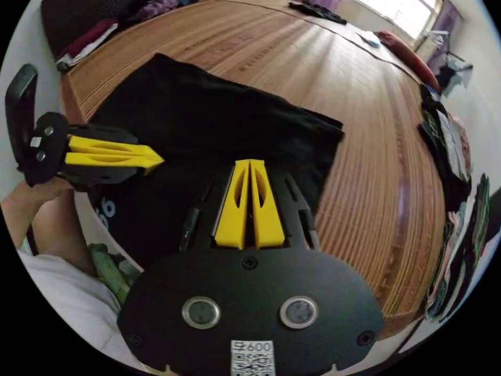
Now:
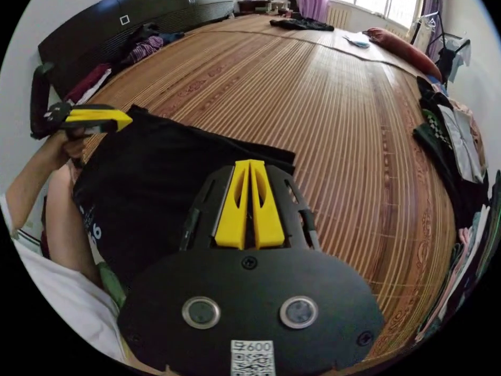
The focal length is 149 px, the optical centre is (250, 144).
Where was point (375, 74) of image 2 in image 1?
[387, 72]
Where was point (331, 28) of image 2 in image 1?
[344, 22]
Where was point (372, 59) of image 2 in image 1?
[383, 59]
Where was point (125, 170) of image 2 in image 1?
[152, 121]
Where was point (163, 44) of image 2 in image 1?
[177, 5]
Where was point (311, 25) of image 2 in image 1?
[328, 15]
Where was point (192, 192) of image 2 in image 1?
[251, 147]
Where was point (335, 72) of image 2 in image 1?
[355, 63]
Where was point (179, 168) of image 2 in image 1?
[232, 121]
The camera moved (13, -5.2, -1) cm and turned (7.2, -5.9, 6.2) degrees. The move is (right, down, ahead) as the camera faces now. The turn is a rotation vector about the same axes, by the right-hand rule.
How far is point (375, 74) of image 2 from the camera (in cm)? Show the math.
Match in image 1: (387, 72)
Lens distortion: too large to triangulate
Depth ≈ 51.4 cm
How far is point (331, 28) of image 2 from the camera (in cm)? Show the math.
Match in image 1: (344, 22)
Lens distortion: too large to triangulate
Depth ≈ 108.7 cm
